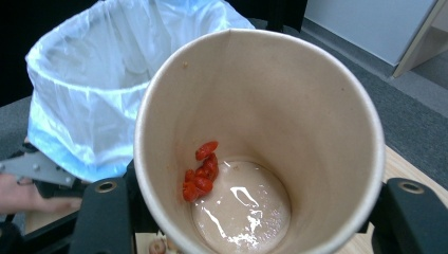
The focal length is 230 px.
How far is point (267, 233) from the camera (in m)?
0.14
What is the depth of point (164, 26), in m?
0.34
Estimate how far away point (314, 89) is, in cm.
9.5
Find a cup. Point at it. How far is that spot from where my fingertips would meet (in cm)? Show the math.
Where the fingertips would meet: at (241, 140), depth ≈ 11.2 cm
Cup: at (249, 90), depth ≈ 12.5 cm
Ahead = object depth - fingertip depth = 12.5 - 11.2 = 1.3 cm
Right of the fingertips ≈ 0.6 cm
Down from the fingertips ≈ -2.6 cm
Total distance = √(ahead² + right² + down²) = √(1.3² + 0.6² + (-2.6)²) = 3.0 cm
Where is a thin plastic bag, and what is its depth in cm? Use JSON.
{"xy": [95, 60], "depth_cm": 31.8}
